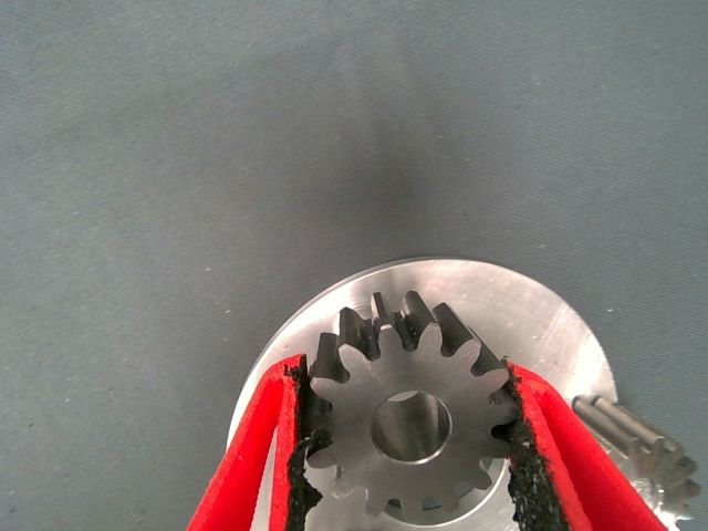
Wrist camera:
depth to the steel disc at column 520, row 304: 150 mm.
the smaller gear at column 410, row 427 → the steel disc at column 520, row 304 length: 77 mm.
range to the smaller gear at column 410, row 427: 91 mm.
